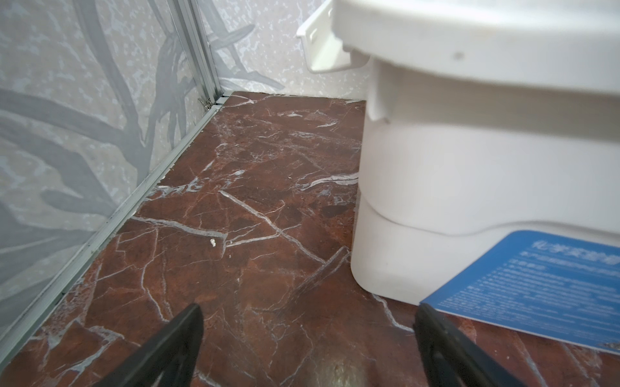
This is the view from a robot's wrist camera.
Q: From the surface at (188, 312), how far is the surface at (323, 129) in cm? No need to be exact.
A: Close to 28 centimetres.
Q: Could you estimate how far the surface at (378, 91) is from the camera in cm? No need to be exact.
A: It's roughly 6 centimetres from the lens.
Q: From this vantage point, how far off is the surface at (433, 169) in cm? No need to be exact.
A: Close to 7 centimetres.
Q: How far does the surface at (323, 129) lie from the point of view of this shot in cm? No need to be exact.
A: Looks like 32 centimetres.
